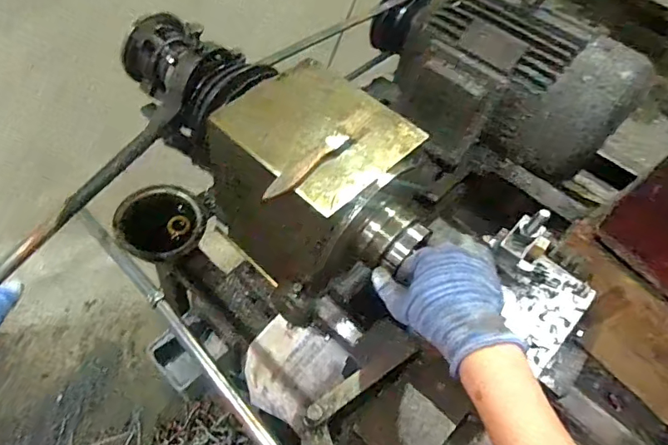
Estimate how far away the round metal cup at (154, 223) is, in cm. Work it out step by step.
Edges: (111, 222), (207, 222)
True size ≈ 14.6 cm
Size in the image = 207 − 111 = 96 px
Focal length ≈ 470 px
Distance from the camera = focal length × true size / size in the image = 470 × 14.6 / 96 = 71.5 cm
